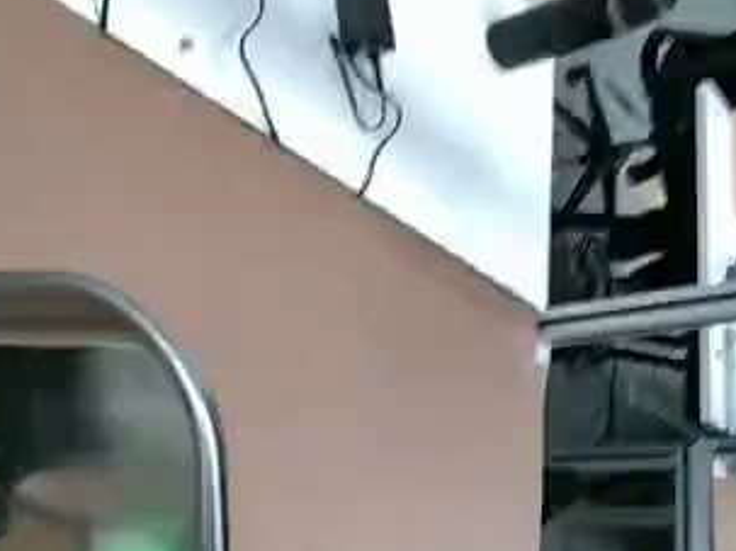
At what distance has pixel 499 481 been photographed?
1071 mm

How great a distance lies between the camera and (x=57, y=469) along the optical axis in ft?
0.57

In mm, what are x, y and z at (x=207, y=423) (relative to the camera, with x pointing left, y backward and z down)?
(24, -140, 23)

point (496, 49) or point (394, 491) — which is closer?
point (394, 491)

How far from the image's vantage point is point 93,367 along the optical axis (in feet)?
0.56

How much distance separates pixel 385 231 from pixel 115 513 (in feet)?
2.65

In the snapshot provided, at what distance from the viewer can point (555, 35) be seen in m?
1.19

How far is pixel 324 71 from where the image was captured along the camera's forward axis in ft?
3.07

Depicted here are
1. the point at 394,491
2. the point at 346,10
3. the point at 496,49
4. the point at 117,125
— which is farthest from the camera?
the point at 496,49

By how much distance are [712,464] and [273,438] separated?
121.8 centimetres

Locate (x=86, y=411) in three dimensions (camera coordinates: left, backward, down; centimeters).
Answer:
(5.3, -17.1, 2.5)

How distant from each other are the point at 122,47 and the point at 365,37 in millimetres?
306

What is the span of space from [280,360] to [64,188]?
0.25 meters

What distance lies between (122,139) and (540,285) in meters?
0.65

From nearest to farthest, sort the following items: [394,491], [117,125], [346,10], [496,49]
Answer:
[117,125]
[394,491]
[346,10]
[496,49]

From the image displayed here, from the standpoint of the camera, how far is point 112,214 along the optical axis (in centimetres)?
69.8

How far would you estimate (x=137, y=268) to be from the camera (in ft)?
2.32

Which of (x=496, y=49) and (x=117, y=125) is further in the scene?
(x=496, y=49)

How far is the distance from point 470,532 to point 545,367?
275 mm

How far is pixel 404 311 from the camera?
97.6cm

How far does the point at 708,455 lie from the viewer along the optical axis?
1.76 meters

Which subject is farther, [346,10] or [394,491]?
[346,10]

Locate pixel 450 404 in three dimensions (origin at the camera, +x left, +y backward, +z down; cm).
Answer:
(-8.7, -101.4, 14.0)
